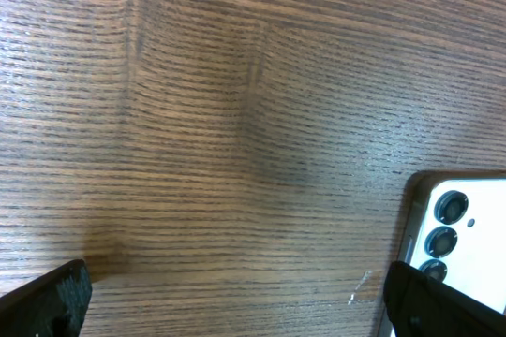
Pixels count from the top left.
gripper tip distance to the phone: 10.9 cm.
